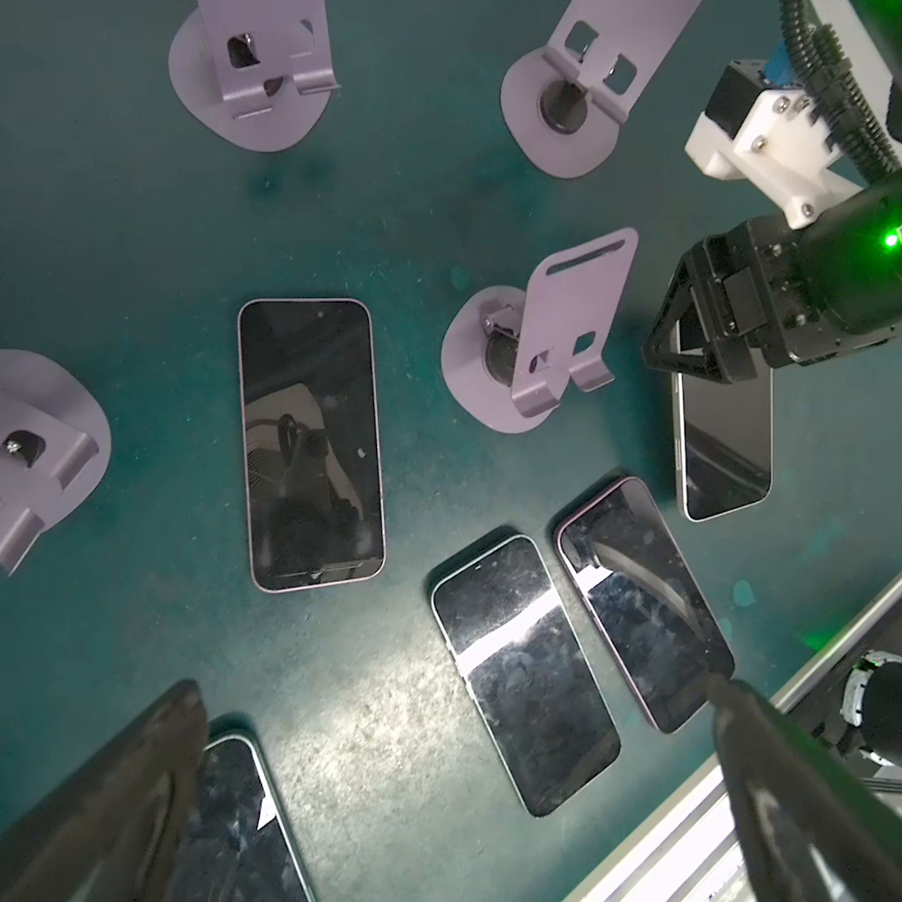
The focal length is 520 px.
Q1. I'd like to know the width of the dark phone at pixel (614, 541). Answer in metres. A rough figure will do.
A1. approximately 0.07 m

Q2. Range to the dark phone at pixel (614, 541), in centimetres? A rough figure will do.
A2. approximately 33 cm

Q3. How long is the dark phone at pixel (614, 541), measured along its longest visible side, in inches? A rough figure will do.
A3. approximately 6 in

